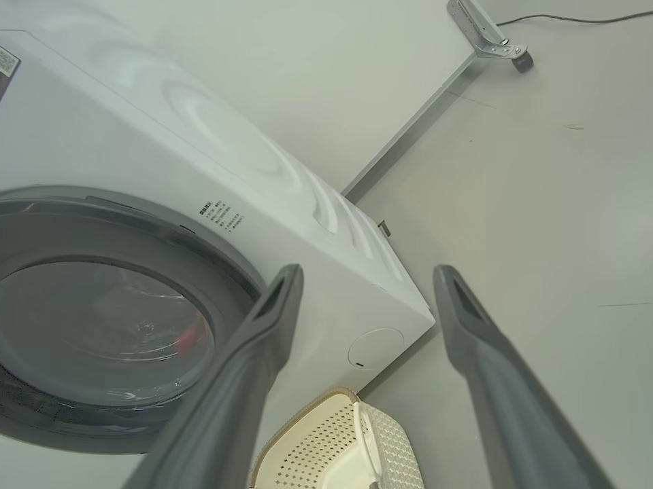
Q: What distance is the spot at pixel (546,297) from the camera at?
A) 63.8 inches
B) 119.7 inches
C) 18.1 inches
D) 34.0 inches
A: C)
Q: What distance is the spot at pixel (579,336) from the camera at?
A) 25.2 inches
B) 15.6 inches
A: B)
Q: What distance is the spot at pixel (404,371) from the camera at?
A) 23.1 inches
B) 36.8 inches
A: A)
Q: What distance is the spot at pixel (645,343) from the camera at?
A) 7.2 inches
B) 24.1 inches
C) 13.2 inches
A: C)
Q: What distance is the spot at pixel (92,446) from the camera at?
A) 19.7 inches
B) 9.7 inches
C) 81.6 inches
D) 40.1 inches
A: A)
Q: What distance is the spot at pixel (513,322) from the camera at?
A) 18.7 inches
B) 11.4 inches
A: A)
